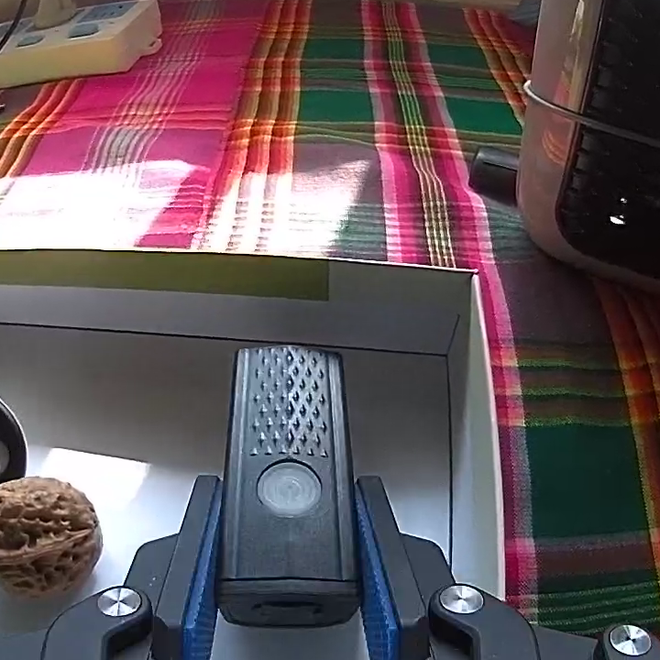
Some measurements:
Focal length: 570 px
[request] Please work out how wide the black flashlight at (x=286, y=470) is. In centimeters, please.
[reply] 2.5 centimeters.
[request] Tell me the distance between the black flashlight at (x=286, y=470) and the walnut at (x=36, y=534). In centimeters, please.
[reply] 5.7 centimeters.
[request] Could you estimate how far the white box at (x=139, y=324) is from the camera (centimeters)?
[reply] 16.7 centimeters.
